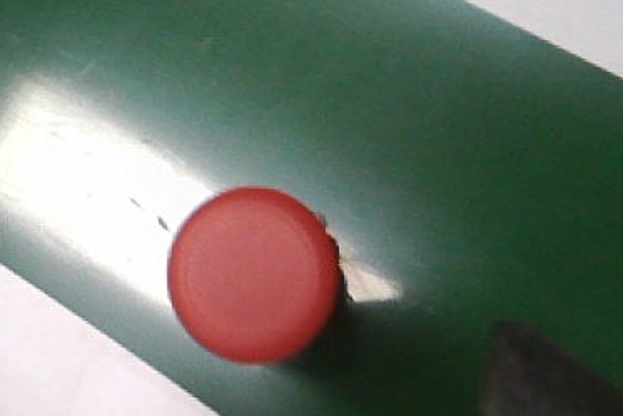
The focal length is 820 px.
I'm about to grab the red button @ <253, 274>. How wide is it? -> It's about 3.4 centimeters across.
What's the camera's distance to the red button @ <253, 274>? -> Looks like 16.1 centimeters.
